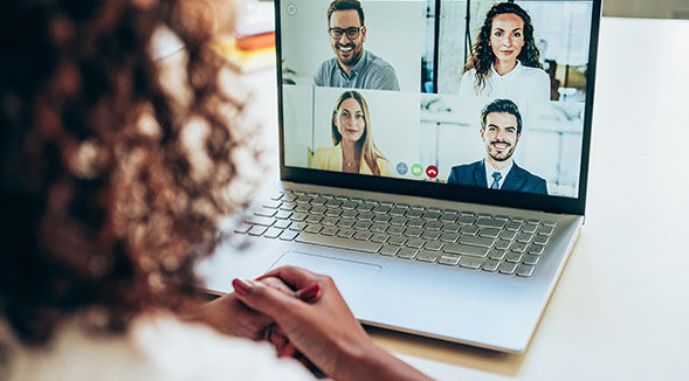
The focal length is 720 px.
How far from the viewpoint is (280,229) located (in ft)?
3.04

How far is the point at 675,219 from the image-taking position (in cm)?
96

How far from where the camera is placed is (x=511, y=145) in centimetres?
94

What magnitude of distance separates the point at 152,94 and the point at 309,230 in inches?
21.5

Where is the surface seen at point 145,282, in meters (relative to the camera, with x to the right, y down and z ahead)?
(-0.11, 0.05, 0.41)

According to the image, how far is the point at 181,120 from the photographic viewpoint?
16.5 inches

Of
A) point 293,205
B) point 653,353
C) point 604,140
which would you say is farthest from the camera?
point 604,140

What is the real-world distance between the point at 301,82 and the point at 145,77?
67 cm

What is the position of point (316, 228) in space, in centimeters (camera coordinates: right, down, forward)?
(-4, 5, 93)

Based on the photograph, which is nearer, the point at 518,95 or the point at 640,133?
the point at 518,95

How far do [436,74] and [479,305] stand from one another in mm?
354

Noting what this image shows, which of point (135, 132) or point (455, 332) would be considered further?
point (455, 332)

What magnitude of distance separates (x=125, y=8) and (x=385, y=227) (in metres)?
0.59

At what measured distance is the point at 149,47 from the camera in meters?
0.38

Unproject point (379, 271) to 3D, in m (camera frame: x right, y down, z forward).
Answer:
(0.04, 0.09, 0.81)

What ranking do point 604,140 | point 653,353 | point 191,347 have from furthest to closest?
point 604,140 > point 653,353 > point 191,347

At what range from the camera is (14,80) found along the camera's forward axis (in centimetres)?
34

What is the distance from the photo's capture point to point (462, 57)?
3.06 feet

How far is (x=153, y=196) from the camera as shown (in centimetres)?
41

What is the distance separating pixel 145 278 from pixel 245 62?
137cm

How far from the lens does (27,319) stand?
14.4 inches

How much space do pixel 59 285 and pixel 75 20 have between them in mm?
133

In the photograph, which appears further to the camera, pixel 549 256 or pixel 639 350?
pixel 549 256
